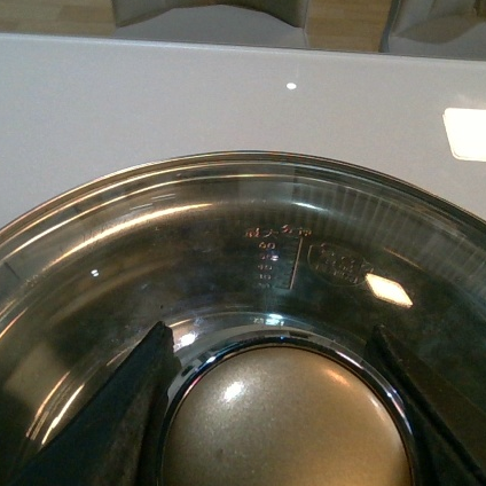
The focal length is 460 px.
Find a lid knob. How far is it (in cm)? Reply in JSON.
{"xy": [289, 438], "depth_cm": 7.5}
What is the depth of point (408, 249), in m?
0.17
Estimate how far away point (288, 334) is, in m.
0.08
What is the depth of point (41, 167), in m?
0.39
